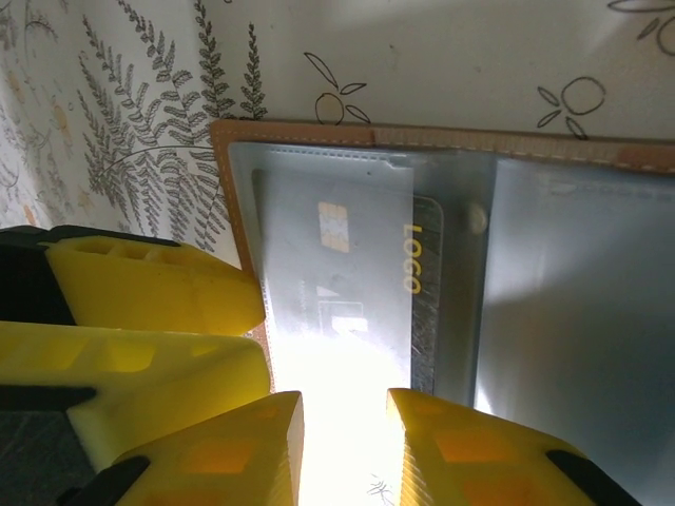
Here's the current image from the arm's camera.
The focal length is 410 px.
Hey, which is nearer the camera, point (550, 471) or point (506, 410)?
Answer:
Point (550, 471)
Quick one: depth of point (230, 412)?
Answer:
3.1 inches
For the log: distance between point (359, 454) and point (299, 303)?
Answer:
2.2 inches
